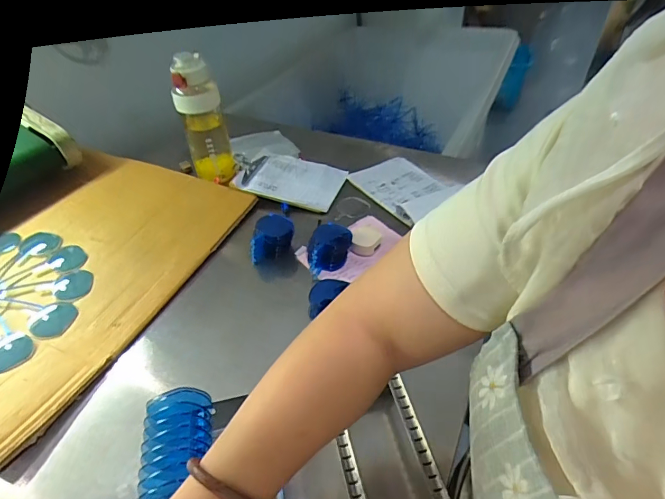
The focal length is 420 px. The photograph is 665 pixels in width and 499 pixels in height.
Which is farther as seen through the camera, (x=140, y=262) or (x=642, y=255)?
(x=140, y=262)

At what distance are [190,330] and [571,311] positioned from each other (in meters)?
0.556

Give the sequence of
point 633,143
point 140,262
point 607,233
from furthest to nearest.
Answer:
point 140,262 > point 607,233 > point 633,143

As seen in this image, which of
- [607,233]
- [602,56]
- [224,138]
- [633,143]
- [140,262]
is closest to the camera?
[633,143]

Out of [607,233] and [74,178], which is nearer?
[607,233]

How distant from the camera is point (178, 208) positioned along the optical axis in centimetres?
85.2

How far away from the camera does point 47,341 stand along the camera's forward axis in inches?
24.36

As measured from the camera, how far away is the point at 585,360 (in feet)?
0.691

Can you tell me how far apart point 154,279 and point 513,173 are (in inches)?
24.20

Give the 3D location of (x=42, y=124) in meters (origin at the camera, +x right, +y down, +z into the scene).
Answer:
(-0.616, -0.266, 0.895)

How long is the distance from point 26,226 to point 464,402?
0.847 metres

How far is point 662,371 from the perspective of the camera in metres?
0.191

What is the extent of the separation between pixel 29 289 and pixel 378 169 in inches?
27.53

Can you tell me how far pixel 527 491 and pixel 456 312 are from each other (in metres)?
0.113

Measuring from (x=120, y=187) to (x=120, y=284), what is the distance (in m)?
0.290

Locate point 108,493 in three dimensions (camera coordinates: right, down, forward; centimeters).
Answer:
(-25.0, 27.2, 46.9)

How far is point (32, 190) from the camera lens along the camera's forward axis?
0.956m

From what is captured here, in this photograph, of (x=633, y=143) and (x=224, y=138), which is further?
(x=224, y=138)

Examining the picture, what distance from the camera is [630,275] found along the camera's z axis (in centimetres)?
20.8

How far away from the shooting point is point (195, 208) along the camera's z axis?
33.82 inches

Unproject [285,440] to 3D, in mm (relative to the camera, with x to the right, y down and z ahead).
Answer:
(-33, 137, 301)

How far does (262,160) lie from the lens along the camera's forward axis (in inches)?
38.05

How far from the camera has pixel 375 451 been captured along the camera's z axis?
572 millimetres
